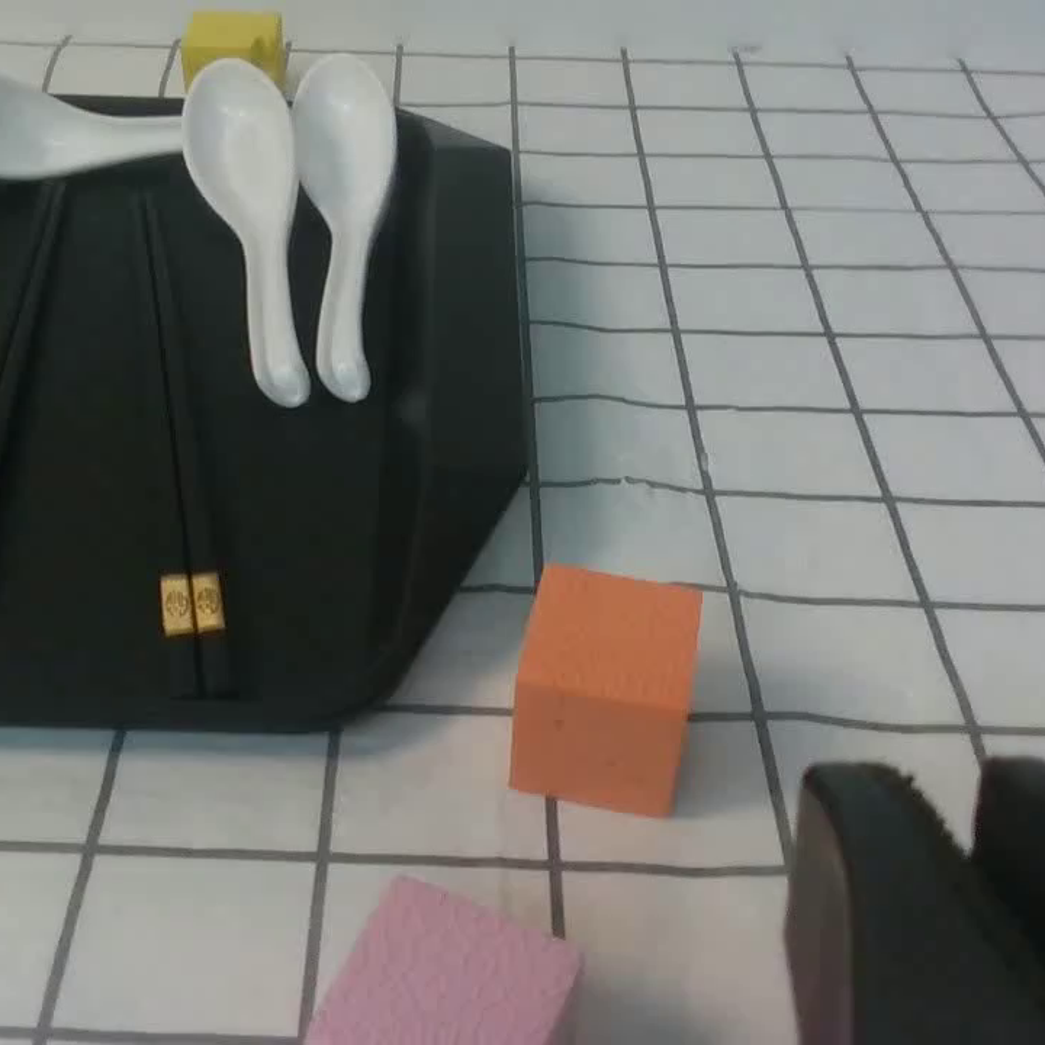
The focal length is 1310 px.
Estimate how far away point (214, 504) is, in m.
0.34
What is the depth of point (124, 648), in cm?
30.1
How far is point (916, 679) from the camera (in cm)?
29.8
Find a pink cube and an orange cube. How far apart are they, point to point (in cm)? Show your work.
Pink cube: at (444, 971), depth ≈ 20.9 cm
Orange cube: at (605, 688), depth ≈ 24.6 cm
Gap in the image plane ≈ 5.2 cm
Depth gap = 24.6 − 20.9 = 3.7 cm
Distance = √(gap in the image plane² + depth gap²) = √(5.2² + 3.7²) = 6.4 cm
